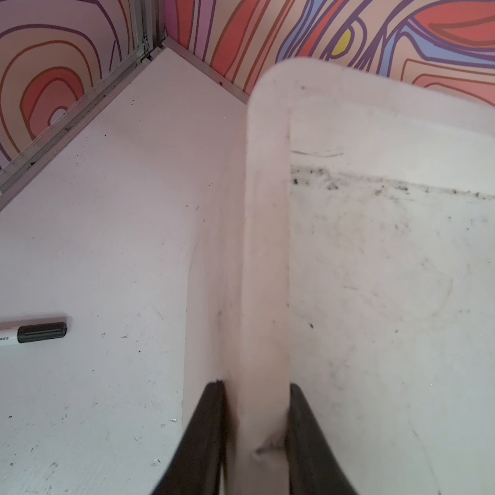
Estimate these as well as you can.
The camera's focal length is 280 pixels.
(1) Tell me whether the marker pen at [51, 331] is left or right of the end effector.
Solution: left
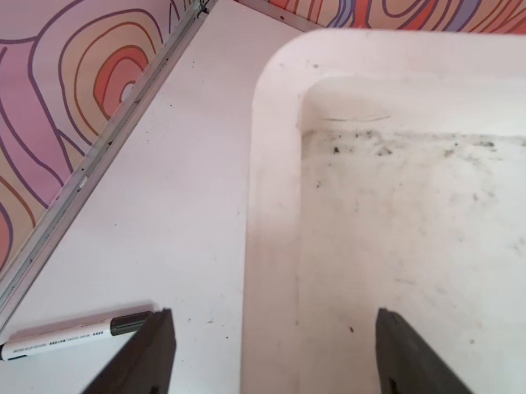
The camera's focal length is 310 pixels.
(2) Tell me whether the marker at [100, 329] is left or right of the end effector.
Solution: left
